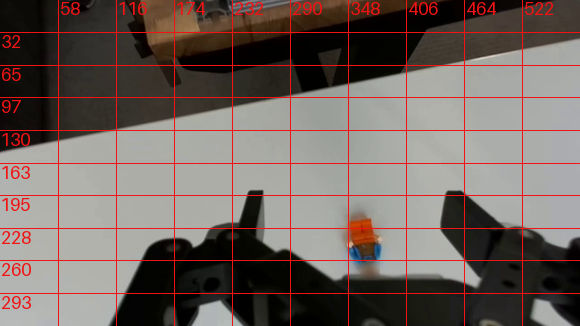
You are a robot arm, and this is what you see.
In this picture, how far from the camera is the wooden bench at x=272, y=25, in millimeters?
~369 millimeters
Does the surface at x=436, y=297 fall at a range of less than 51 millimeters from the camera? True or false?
false
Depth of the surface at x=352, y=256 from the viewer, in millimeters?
~230 millimeters
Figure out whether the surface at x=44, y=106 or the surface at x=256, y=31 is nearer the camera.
the surface at x=256, y=31
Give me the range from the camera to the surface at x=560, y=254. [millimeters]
~113 millimeters
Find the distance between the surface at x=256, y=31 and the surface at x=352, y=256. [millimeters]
~269 millimeters
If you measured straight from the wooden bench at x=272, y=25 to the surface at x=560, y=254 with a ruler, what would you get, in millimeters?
~337 millimeters
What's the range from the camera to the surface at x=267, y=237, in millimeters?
~237 millimeters
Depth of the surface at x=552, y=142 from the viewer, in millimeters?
~257 millimeters
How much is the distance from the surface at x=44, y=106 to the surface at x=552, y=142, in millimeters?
~1345 millimeters
